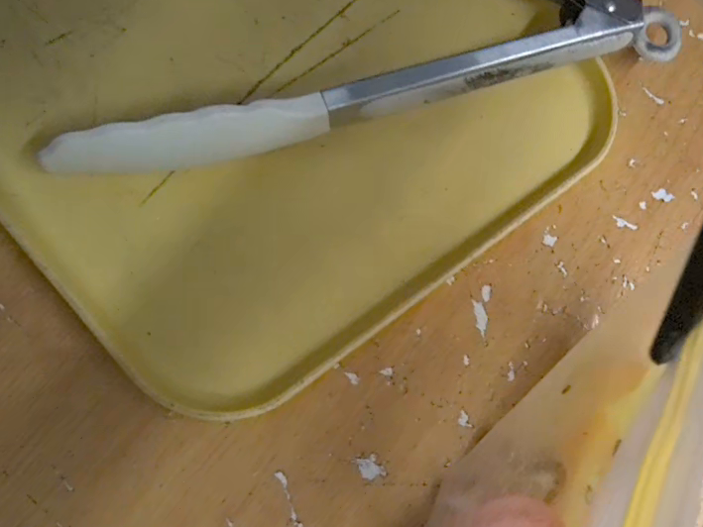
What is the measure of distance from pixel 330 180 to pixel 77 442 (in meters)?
0.126

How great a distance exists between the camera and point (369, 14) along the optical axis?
313 mm

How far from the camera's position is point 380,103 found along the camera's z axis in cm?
28.3

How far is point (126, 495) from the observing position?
0.865 feet

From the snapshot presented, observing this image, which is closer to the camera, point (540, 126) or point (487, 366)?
point (487, 366)

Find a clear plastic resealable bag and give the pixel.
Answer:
[539, 419]

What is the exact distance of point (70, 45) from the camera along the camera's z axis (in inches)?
11.98

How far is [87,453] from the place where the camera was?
26.8 centimetres

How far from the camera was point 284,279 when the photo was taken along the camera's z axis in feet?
0.928

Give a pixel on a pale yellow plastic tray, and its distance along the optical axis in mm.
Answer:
(252, 283), 282 mm

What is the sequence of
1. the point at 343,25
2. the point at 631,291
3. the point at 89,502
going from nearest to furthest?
1. the point at 89,502
2. the point at 631,291
3. the point at 343,25

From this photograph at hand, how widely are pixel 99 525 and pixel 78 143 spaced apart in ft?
0.402

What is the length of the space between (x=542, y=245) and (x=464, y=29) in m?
0.095

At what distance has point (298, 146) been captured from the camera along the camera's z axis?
0.298 metres

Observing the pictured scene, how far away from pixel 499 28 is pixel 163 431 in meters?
0.210

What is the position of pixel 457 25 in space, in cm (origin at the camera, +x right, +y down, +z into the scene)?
(5.0, -9.7, 31.5)

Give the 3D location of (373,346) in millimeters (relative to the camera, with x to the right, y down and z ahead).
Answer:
(10, 31, 278)

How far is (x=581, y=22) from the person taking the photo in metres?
0.285

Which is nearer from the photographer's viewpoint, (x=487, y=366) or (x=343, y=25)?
(x=487, y=366)
